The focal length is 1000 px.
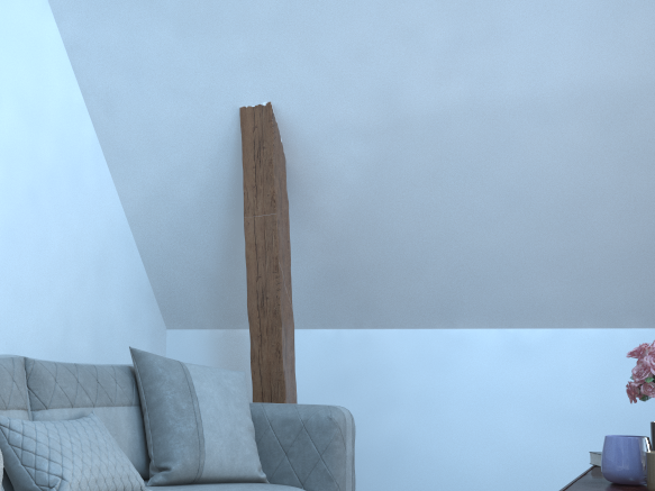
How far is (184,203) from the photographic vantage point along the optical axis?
4651 mm

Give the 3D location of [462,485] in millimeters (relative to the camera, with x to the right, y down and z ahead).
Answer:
(598, 1072, 4540)

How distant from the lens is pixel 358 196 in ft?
14.4

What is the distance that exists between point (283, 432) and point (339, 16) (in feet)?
5.34

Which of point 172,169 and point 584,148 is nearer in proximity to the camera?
point 584,148

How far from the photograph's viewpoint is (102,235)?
15.1 ft

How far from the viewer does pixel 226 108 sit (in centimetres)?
430

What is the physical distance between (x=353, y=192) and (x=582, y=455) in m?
1.49

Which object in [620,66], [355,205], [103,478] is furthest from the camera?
[355,205]

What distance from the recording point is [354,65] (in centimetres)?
403

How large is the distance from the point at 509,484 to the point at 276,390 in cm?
112

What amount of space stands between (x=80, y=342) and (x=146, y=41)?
4.46 feet

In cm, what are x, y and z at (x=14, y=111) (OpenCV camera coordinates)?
(-128, -55, 399)

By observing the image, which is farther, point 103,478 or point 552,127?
point 552,127

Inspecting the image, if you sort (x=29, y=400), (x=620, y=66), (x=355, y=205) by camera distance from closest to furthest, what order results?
(x=29, y=400) → (x=620, y=66) → (x=355, y=205)

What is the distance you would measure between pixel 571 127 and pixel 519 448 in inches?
57.5

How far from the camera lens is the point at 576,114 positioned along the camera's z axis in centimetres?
390

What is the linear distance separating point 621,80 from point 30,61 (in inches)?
93.3

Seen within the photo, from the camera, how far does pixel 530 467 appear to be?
445cm

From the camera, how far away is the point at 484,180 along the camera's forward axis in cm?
417

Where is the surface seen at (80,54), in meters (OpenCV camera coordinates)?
(-1.10, -0.85, 4.34)

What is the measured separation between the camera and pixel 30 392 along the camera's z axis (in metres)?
3.07

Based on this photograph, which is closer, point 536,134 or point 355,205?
point 536,134
